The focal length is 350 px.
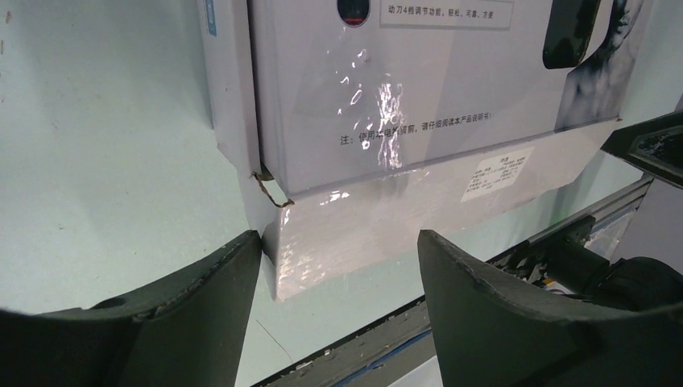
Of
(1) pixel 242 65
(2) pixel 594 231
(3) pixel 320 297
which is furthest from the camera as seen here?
(2) pixel 594 231

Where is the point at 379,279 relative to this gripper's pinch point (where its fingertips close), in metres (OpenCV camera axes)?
(0.034, 0.059, 0.169)

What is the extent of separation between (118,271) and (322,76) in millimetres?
160

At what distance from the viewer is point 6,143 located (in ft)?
0.457

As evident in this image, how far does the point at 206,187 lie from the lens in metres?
0.193

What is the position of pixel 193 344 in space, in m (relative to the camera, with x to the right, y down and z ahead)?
(-0.035, 0.035, 0.080)

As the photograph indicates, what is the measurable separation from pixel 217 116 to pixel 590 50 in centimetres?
20.4

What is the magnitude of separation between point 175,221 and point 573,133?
0.787ft

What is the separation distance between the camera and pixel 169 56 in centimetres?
15.6

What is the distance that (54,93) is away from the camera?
141mm

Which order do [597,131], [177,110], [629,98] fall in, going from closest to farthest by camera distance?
1. [177,110]
2. [597,131]
3. [629,98]

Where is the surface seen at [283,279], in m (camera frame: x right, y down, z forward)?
(-0.025, 0.036, 0.145)

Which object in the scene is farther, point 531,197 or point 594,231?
point 594,231

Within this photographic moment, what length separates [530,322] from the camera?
61mm

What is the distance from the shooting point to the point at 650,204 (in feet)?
2.139

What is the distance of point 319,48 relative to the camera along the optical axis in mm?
106

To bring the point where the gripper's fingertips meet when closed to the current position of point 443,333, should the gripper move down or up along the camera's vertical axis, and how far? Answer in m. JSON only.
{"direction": "down", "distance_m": 0.027}

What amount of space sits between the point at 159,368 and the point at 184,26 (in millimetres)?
145

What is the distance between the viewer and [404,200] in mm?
152

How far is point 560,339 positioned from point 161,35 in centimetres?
17.7

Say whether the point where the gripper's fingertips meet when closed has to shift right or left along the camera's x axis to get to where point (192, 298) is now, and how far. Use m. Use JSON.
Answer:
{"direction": "left", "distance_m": 0.033}

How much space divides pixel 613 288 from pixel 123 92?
521 millimetres

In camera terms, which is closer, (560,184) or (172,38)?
(172,38)

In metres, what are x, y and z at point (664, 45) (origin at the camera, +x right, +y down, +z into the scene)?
(0.397, -0.183, 0.426)

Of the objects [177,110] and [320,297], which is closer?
[177,110]

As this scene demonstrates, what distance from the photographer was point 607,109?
226 mm

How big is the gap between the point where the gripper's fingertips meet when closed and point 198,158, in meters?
0.091
